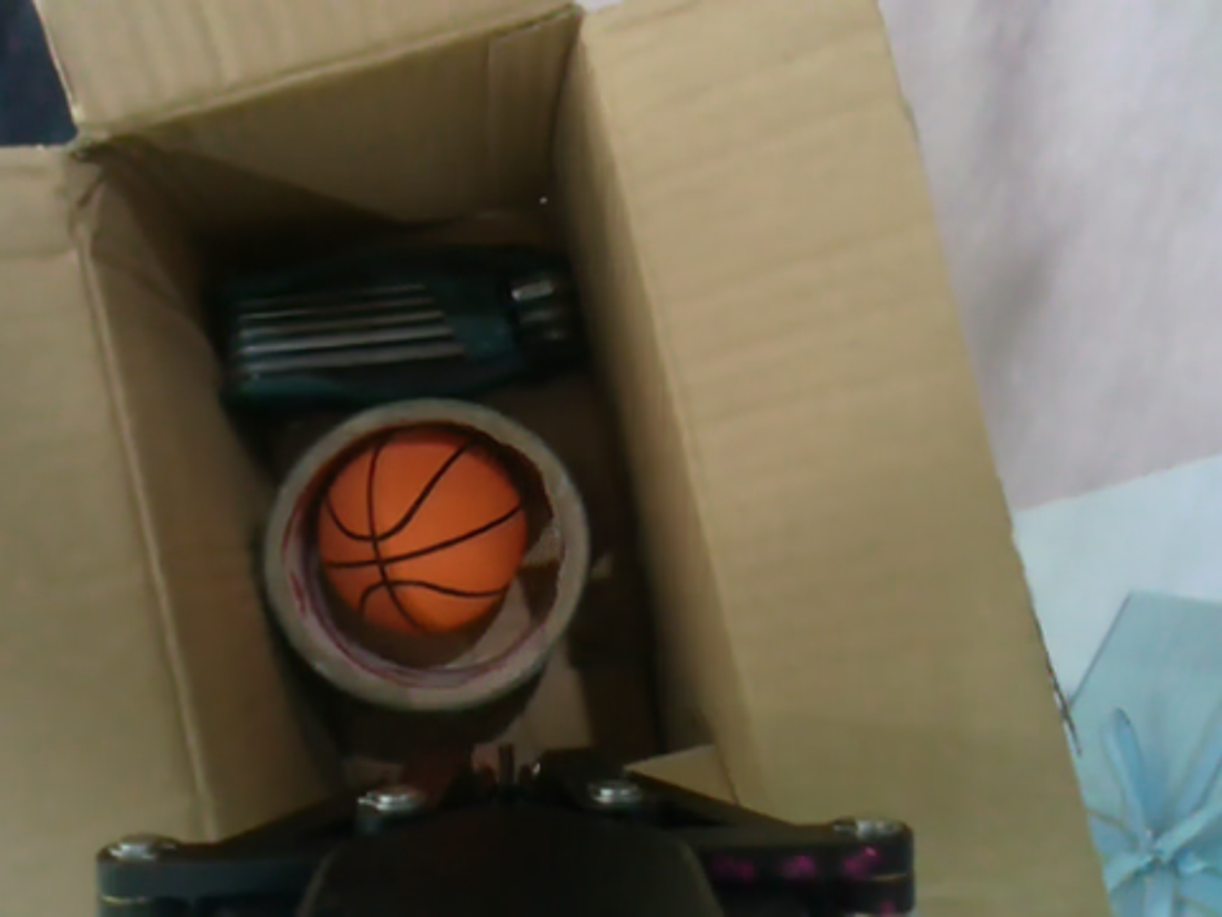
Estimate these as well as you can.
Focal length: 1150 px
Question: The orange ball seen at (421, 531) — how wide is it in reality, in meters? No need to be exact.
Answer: ~0.06 m

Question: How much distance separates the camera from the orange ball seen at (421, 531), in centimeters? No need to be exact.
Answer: ~31 cm

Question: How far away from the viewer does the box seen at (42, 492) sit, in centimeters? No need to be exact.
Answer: ~22 cm

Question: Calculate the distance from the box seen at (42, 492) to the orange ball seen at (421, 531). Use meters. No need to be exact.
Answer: ~0.11 m

